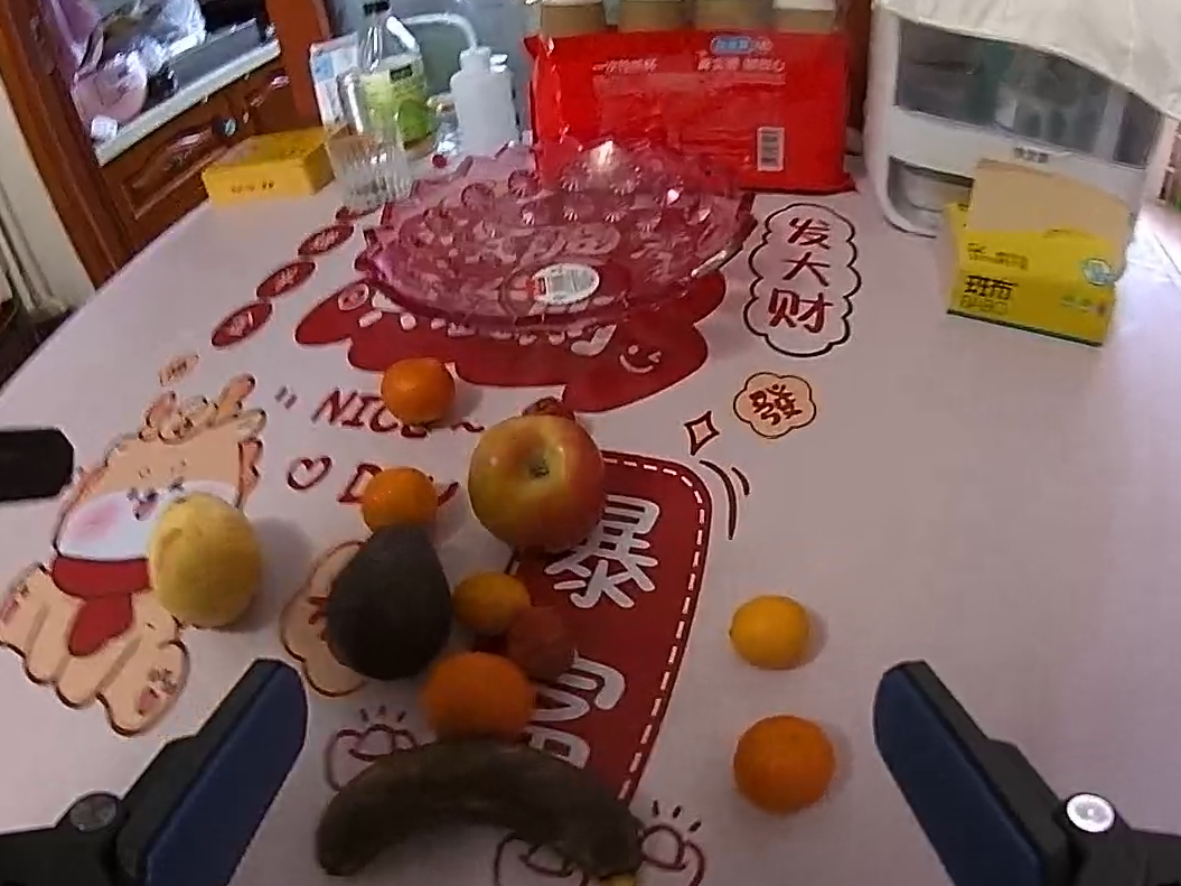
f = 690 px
the red-yellow apple measured width	6.5 centimetres
the pear or the yellow tissue box farther away	the yellow tissue box
the dark avocado at (389, 602)–the pear at (206, 560) distance	10.5 centimetres
the dark avocado depth (from camera)	27.6 centimetres
